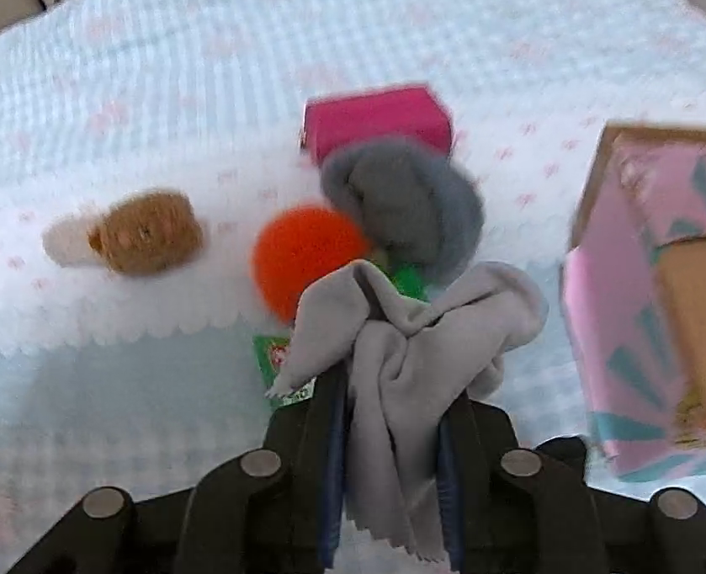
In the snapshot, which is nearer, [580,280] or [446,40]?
[580,280]

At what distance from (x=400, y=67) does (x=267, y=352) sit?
0.286m

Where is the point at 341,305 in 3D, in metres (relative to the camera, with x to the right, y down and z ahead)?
(-0.003, 0.004, 0.119)

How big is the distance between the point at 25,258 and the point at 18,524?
19.2cm

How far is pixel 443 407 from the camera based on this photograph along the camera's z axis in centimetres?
10.0

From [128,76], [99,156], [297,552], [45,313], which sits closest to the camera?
[297,552]

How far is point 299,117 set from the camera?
39.9cm

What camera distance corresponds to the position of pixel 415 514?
0.106 metres

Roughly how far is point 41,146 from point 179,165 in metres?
0.156

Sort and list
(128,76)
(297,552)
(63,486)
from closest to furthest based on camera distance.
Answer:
1. (297,552)
2. (63,486)
3. (128,76)

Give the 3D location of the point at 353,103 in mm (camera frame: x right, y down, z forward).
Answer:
(0, -133, 360)

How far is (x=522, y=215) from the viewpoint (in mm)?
339

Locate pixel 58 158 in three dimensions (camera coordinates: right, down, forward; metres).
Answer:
(-0.253, -0.101, 0.382)

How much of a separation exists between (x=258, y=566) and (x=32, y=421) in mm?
266

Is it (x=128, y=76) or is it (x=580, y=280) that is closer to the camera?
(x=580, y=280)

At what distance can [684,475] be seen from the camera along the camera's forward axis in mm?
224

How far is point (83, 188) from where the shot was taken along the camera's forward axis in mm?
358

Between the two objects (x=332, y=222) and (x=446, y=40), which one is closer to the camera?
(x=332, y=222)

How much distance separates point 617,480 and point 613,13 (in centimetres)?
49.8

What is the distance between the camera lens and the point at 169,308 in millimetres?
309

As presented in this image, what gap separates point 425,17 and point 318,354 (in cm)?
45.6

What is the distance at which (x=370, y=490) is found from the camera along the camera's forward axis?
102 millimetres

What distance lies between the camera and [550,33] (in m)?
0.451
